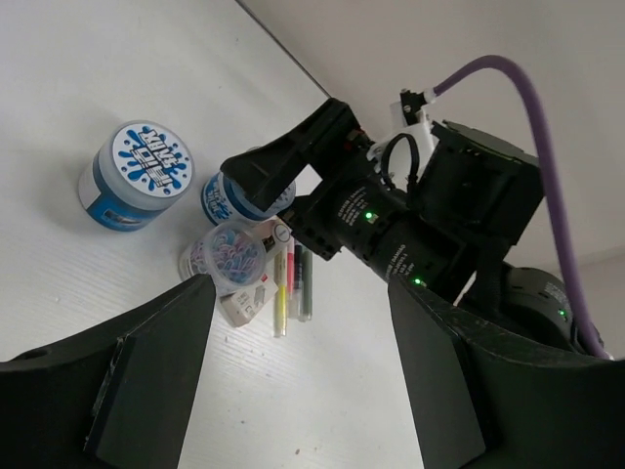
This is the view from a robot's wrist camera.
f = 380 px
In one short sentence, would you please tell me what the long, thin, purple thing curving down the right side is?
It is a cable.
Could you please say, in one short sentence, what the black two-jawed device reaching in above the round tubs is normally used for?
It is normally used for gripping and picking up objects.
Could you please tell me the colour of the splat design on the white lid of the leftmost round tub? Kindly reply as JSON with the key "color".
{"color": "blue"}
How much distance separates the camera from the spot located at (244,303), in cm? Roughly is fine.
36 centimeters.
